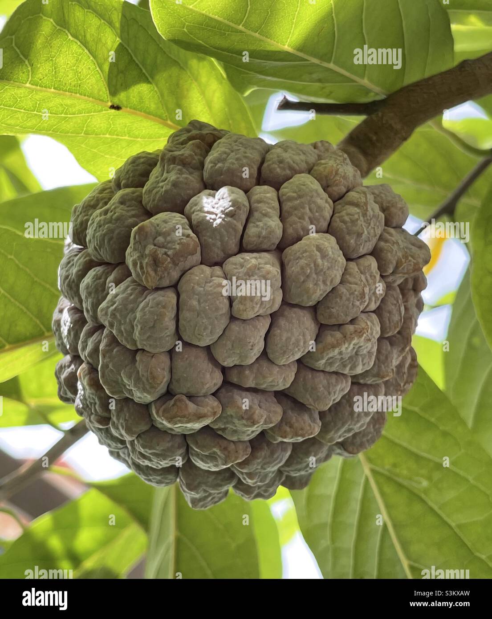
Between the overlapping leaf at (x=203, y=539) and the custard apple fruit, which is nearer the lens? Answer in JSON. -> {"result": "custard apple fruit"}
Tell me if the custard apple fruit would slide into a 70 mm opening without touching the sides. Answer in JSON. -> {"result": false}
